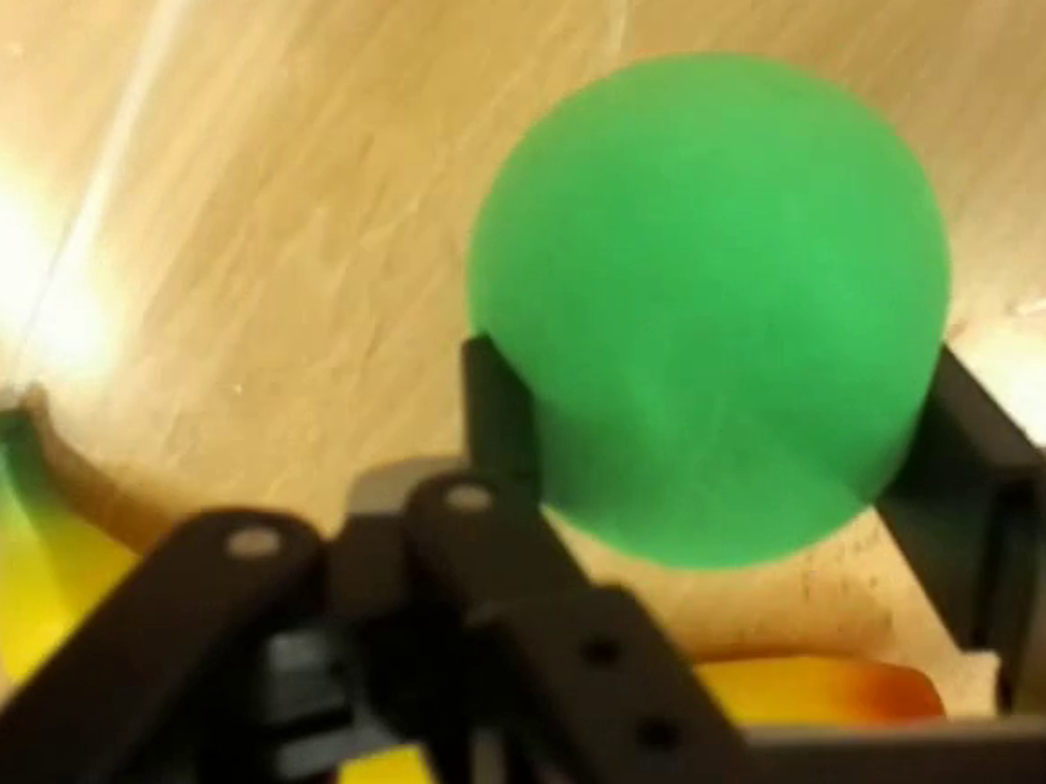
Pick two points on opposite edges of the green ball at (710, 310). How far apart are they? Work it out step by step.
Physical size ≈ 4.9 cm
Edge pixels: (530, 387), (938, 214)
Size in pixels = √((938 − 530)² + (387 − 214)²) = 443 px
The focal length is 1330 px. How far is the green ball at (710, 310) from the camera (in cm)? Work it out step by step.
Depth = focal length × physical size / size in pixels = 1330 × 4.9 / 443 = 14.7 cm
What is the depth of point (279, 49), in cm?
20.6
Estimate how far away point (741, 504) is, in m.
0.150
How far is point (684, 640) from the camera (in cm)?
26.0
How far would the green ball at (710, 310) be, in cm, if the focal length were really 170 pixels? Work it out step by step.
Depth = focal length × physical size / size in pixels = 170 × 4.9 / 443 = 1.9 cm
